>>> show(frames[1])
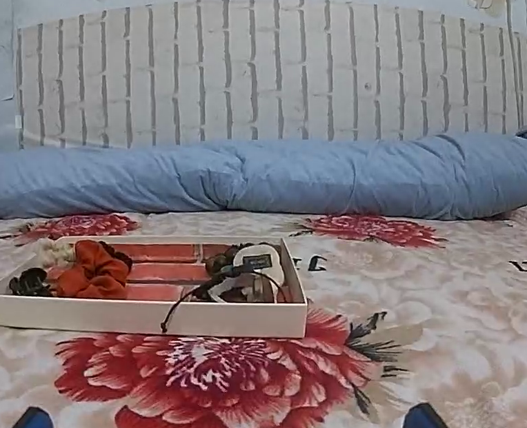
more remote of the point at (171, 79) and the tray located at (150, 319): The point at (171, 79).
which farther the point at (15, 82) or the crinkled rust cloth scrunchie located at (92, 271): The point at (15, 82).
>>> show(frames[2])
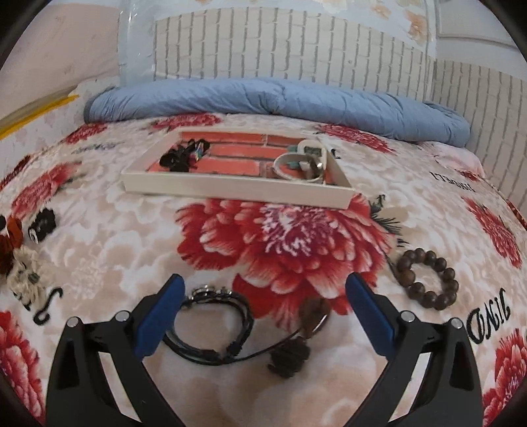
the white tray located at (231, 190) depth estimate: 25.6 centimeters.
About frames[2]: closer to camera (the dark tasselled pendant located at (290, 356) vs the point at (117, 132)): The dark tasselled pendant located at (290, 356).
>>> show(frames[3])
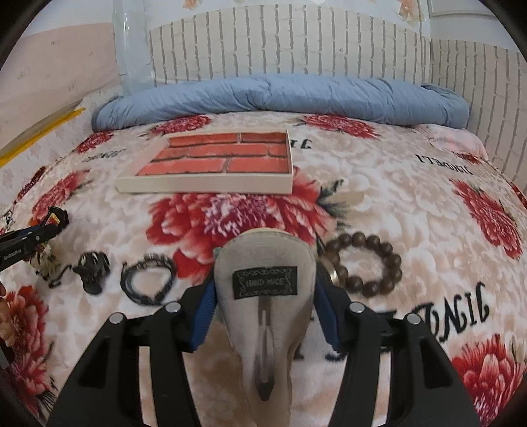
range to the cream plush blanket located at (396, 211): 27.2 centimeters.
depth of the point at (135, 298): 17.4 centimeters.
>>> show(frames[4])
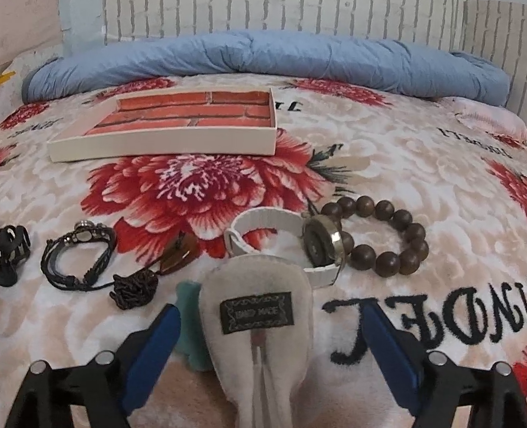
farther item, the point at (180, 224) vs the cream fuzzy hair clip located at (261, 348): The point at (180, 224).
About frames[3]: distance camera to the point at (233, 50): 88.9 centimeters.
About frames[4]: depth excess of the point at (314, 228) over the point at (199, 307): 6.2 centimeters.
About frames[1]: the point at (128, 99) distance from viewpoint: 133.2 centimeters.
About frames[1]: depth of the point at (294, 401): 28.9 centimeters.
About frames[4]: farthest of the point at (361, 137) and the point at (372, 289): The point at (361, 137).
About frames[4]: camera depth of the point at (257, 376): 10.0 centimeters.
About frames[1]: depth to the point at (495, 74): 132.6 centimeters.
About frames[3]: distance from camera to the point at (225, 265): 9.9 centimeters.
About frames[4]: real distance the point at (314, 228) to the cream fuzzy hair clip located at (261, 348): 9.3 centimeters.
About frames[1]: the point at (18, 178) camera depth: 93.6 centimeters.
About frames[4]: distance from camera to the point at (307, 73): 72.7 centimeters.
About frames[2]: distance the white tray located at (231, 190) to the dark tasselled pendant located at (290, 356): 20.1 centimeters.
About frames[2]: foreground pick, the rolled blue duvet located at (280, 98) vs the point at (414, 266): The point at (414, 266).
